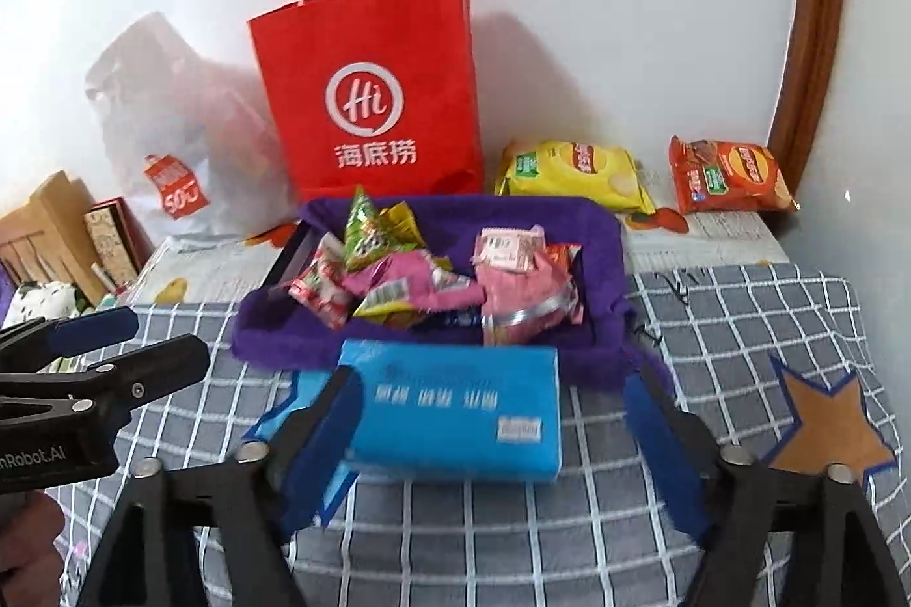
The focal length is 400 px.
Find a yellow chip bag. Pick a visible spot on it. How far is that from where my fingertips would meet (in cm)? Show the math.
Where the fingertips would meet: pixel (498, 377), depth: about 12.9 cm
Yellow chip bag: pixel (553, 168), depth: about 46.3 cm
Ahead = object depth - fingertip depth = 46.3 - 12.9 = 33.4 cm
Right of the fingertips: about 6.8 cm
Down from the fingertips: about -15.3 cm
Total distance = sqrt(ahead^2 + right^2 + down^2) = sqrt(33.4^2 + 6.8^2 + (-15.3)^2) = 37.4 cm
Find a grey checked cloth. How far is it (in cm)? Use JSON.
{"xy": [575, 570], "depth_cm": 20.1}
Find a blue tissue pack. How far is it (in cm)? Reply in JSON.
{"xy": [445, 412], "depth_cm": 23.4}
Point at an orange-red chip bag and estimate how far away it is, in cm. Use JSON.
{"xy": [716, 174], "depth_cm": 46.0}
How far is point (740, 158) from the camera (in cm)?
47.1
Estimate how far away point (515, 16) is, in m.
0.43
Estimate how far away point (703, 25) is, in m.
0.41
